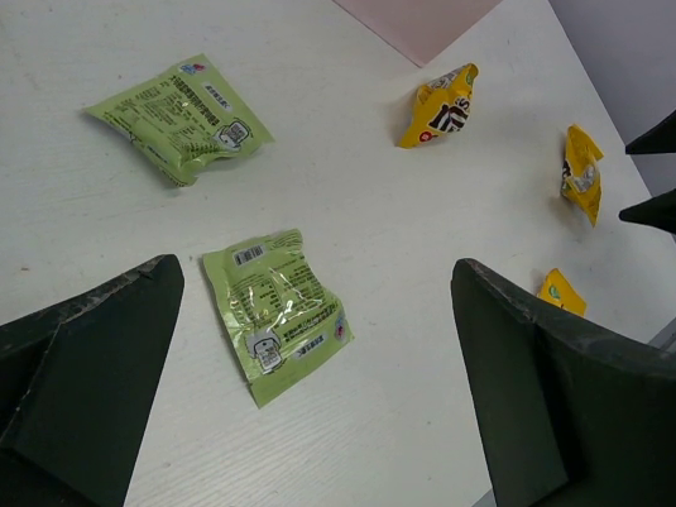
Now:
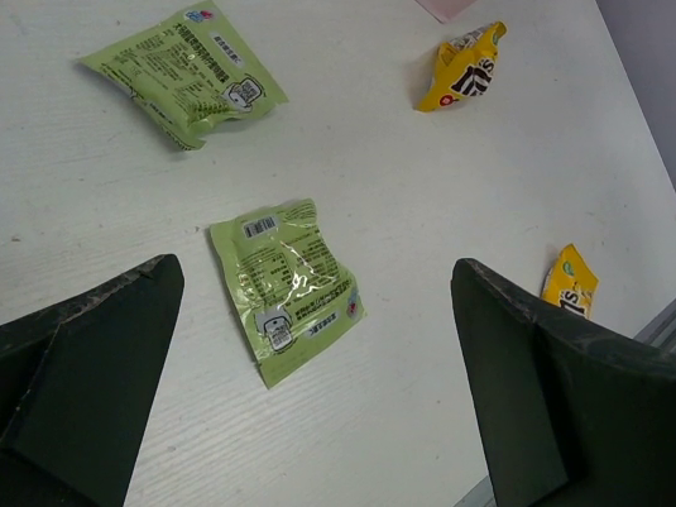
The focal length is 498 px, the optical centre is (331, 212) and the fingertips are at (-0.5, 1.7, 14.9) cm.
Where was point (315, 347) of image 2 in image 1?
[304, 368]
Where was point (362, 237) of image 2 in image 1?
[347, 264]
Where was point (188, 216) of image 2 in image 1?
[183, 247]
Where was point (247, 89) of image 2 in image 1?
[235, 131]
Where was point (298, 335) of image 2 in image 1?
[287, 356]
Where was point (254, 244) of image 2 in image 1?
[244, 271]
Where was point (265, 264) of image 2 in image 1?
[254, 289]
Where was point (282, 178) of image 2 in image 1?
[270, 211]
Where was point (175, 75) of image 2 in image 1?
[170, 120]
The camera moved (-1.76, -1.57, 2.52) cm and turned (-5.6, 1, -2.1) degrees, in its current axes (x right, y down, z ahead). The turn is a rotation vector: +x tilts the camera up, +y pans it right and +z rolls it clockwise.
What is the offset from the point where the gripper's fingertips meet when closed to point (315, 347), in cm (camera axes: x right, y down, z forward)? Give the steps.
In image 1: (304, 368)
Lens distortion: small
Corrected for the turn = (304, 368) rotated by (5.6, -1, 2.1) degrees = (291, 315)
Parallax in y = 315 - 347 = -32 px
Pixels from centre = 315 - 212 = 103 px
Depth = (focal length * move down - pixels from centre * move ahead) / parallax = (498 * (-1.57) - 103 * 2.52) / (-32) = (-781.86 - 259.56) / (-32) = -1041.42 / (-32) = 32.5 cm
Right of the camera = (x - centre x) * depth / focal length = (315 - 331) * 32.5 / 498 = -1.0 cm
Down from the camera = (y - centre y) * depth / focal length = (347 - 212) * 32.5 / 498 = 8.8 cm
Offset = (right, down, depth) - fingertips = (-1.0, 8.8, 32.5) - (-0.5, 1.7, 14.9) = (-0.5, 7.1, 17.6) cm
Would the fingertips close on that exact spot? no
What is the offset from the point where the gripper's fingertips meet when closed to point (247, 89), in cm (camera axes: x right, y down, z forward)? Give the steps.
In image 1: (235, 131)
Lens distortion: small
Corrected for the turn = (235, 131) rotated by (5.6, -1, 2.1) degrees = (228, 76)
Parallax in x = 228 - 247 = -19 px
Pixels from centre = 228 - 331 = -103 px
Depth = (focal length * move right - pixels from centre * move ahead) / parallax = (498 * (-1.76) - (-103) * 2.52) / (-19) = (-876.48 - (-259.56)) / (-19) = -616.92 / (-19) = 32.5 cm
Right of the camera = (x - centre x) * depth / focal length = (247 - 331) * 32.5 / 498 = -5.5 cm
Down from the camera = (y - centre y) * depth / focal length = (89 - 212) * 32.5 / 498 = -8.0 cm
Offset = (right, down, depth) - fingertips = (-5.5, -8.0, 32.5) - (-0.5, 1.7, 14.9) = (-5.0, -9.7, 17.6) cm
Would the fingertips close on that exact spot? no
